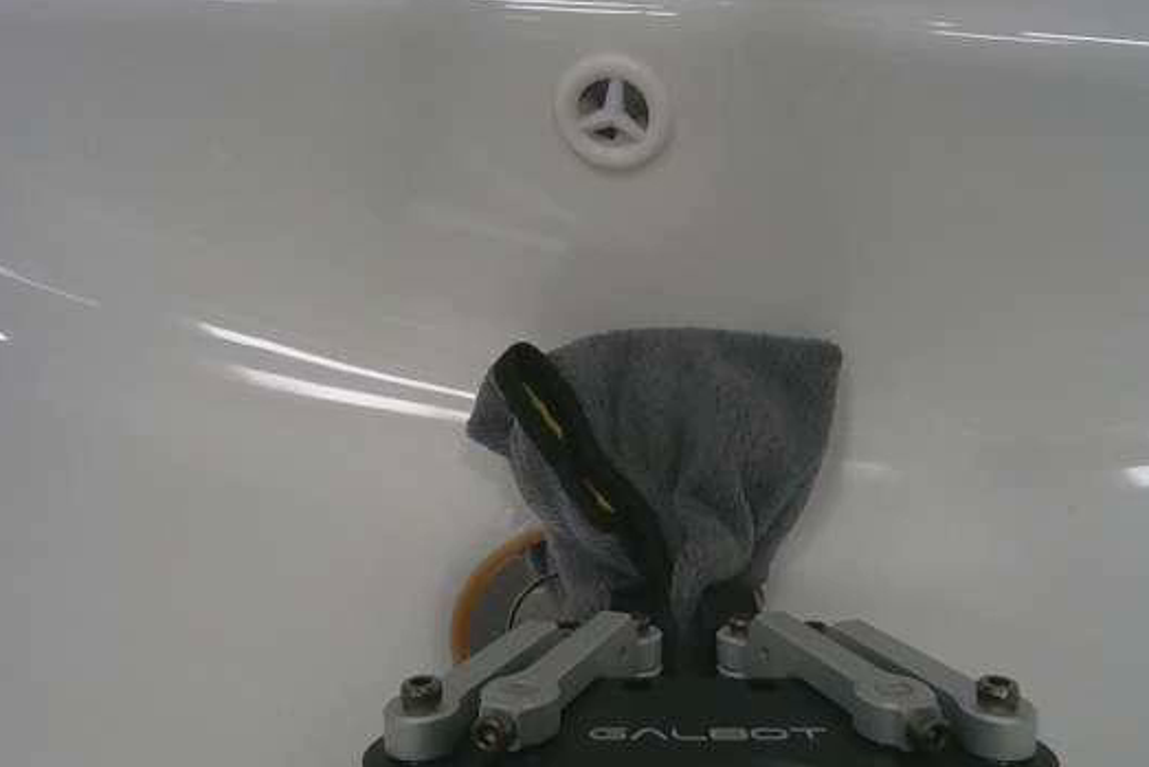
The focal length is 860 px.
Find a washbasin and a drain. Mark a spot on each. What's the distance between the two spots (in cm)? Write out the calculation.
Washbasin: pixel (1000, 130), depth: about 19.8 cm
Drain: pixel (614, 115), depth: about 21.3 cm
Gap across the image: about 9.1 cm
Depth gap = 21.3 - 19.8 = 1.5 cm
Straight-line distance = sqrt(gap across the image^2 + depth gap^2) = sqrt(9.1^2 + 1.5^2) = 9.2 cm
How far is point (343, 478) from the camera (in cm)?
25.9
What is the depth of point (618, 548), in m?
0.186
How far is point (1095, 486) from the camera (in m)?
0.224
